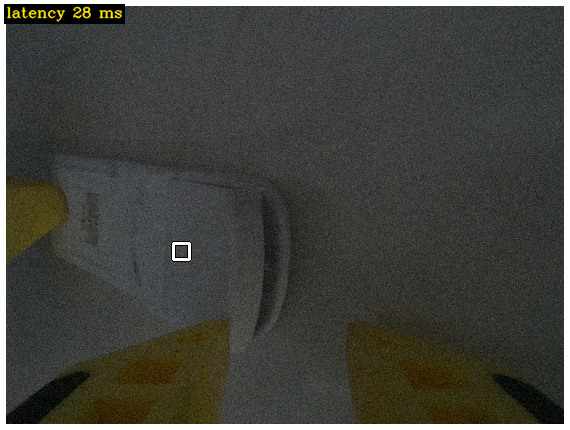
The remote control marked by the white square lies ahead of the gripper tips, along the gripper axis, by 2.7 centimeters.
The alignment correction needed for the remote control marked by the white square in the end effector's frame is 3.5 centimeters to the left and 1.0 centimeters up.
